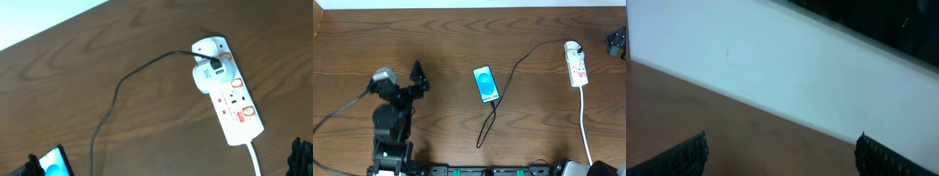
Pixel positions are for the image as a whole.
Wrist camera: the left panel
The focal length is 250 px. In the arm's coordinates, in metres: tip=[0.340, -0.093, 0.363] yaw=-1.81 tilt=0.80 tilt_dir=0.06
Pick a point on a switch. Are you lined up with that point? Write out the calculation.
Switch: at (248, 112)
Spot straight below the gripper: (220, 171)
Error right in the image ≈ 0.056 m
Error up in the image ≈ 0.099 m
Image right, in the arm's axes = (cos(yaw), sin(yaw)) = (cos(-1.81), sin(-1.81)) = (-0.237, -0.972)
Image up, in the arm's axes = (-sin(yaw), cos(yaw)) = (0.972, -0.237)
Move = error right · image right + error up · image up = 0.056 · (-0.237, -0.972) + 0.099 · (0.972, -0.237) = (0.083, -0.078) m
Goal = tip + move = (0.340, -0.093) + (0.083, -0.078) = (0.423, -0.171) m
Distance to move = √(0.083² + (-0.078)²) = 0.114 m
Lined up (within 0.02 m)? 0.114 ≥ 0.02, so no
